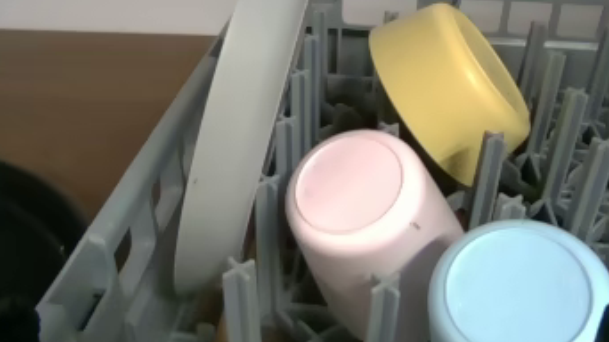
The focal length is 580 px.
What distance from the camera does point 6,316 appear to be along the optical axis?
89mm

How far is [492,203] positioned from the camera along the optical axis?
316 millimetres

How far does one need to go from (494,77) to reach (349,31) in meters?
0.166

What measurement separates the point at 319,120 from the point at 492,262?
10.81 inches

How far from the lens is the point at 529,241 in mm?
199

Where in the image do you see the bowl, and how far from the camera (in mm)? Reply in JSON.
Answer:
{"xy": [451, 82], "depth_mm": 323}

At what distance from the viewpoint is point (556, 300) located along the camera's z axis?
186mm

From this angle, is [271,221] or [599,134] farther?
[599,134]

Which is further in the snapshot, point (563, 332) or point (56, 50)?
point (56, 50)

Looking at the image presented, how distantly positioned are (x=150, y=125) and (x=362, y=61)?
0.614 ft

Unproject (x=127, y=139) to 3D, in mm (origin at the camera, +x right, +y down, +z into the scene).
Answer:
(-143, -26, 470)

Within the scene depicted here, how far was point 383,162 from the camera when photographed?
0.768 feet

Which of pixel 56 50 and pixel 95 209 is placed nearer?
pixel 95 209

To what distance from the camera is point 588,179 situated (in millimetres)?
301

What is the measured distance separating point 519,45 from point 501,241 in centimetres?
29.1

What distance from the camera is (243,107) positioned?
0.684 ft

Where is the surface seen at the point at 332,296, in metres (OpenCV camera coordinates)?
(0.011, 0.051, 0.242)

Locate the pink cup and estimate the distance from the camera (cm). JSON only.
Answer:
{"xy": [364, 211], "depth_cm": 22.2}

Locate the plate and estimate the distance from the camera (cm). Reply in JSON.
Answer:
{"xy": [248, 100], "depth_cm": 20.8}

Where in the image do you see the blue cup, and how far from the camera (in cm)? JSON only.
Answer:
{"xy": [513, 307], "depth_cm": 18.7}

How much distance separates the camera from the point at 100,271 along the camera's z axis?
0.177m
